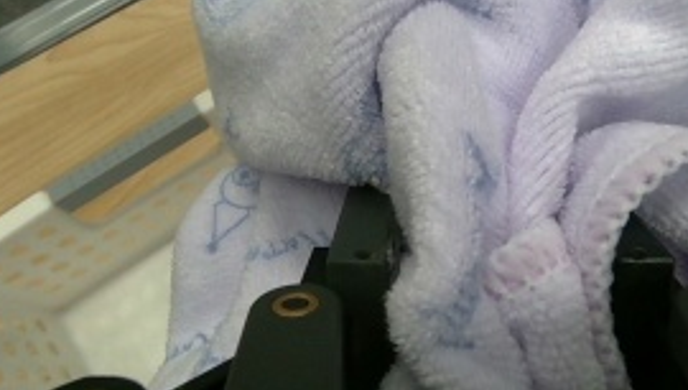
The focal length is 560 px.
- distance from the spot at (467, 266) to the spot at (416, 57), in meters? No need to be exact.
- 0.03 meters
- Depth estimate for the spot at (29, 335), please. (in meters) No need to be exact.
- 0.30 meters
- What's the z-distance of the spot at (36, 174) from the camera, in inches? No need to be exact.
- 15 inches
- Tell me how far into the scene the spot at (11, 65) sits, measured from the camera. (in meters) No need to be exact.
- 0.44 meters
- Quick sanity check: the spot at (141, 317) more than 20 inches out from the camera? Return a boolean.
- false
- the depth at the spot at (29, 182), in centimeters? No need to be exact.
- 37 centimeters
